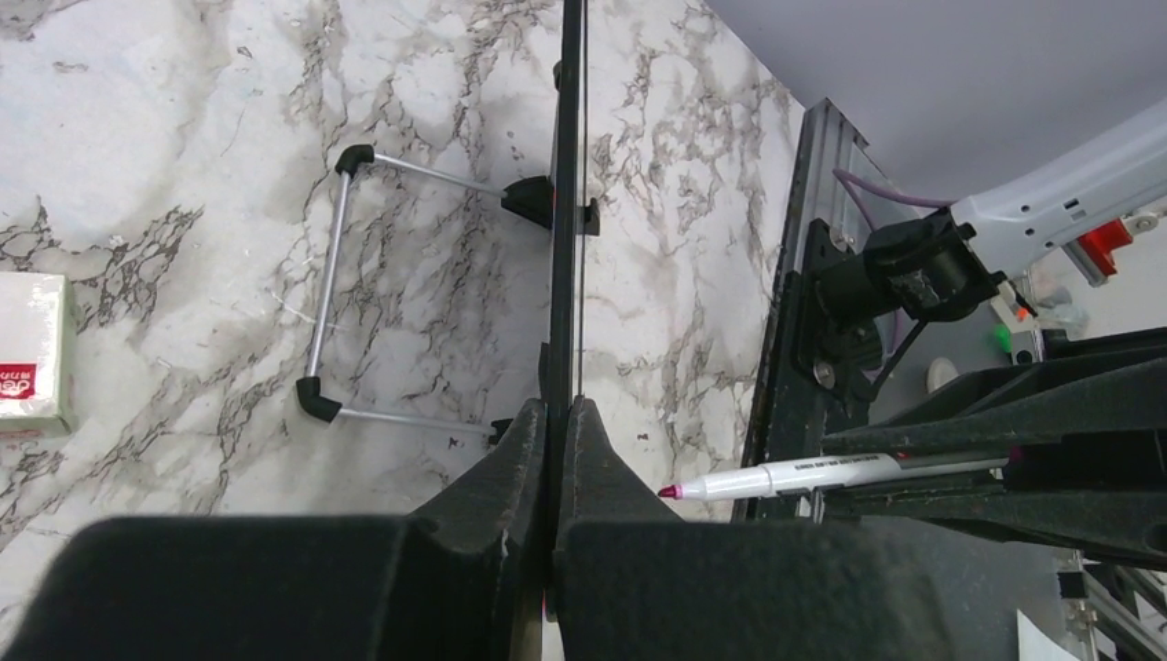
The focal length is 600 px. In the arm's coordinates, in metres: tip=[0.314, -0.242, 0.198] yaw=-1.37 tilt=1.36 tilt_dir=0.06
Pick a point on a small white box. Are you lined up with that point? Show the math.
Small white box: at (37, 327)
Where the gripper would land if lowered straight down: (364, 515)
Gap right in the picture ≈ -0.133 m
Gap up in the picture ≈ 0.049 m
Picture right, in the arm's axes = (cos(yaw), sin(yaw)) = (cos(-1.37), sin(-1.37)) = (0.199, -0.980)
Picture up, in the arm's axes = (-sin(yaw), cos(yaw)) = (0.980, 0.199)
Move = gap right · picture right + gap up · picture up = -0.133 · (0.199, -0.980) + 0.049 · (0.980, 0.199) = (0.022, 0.140) m
Target = tip + move = (0.314, -0.242) + (0.022, 0.140) = (0.336, -0.102) m
Distance to move = √(0.022² + 0.140²) = 0.142 m
Lined up (within 0.02 m)? 0.142 ≥ 0.02, so no
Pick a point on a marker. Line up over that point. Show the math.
Marker: at (800, 475)
Where the gripper would land if lowered straight down: (364, 515)
Gap right in the picture ≈ 0.078 m
Gap up in the picture ≈ -0.008 m, ignoring height (the point only appears above the landing spot because of the viewpoint)
Picture right, in the arm's axes = (cos(yaw), sin(yaw)) = (cos(-1.37), sin(-1.37)) = (0.199, -0.980)
Picture up, in the arm's axes = (-sin(yaw), cos(yaw)) = (0.980, 0.199)
Move = gap right · picture right + gap up · picture up = 0.078 · (0.199, -0.980) + (-0.008) · (0.980, 0.199) = (0.008, -0.078) m
Target = tip + move = (0.314, -0.242) + (0.008, -0.078) = (0.322, -0.320) m
Distance to move = √(0.008² + (-0.078)²) = 0.078 m
Lined up before the move (within 0.02 m)? 0.078 ≥ 0.02, so no
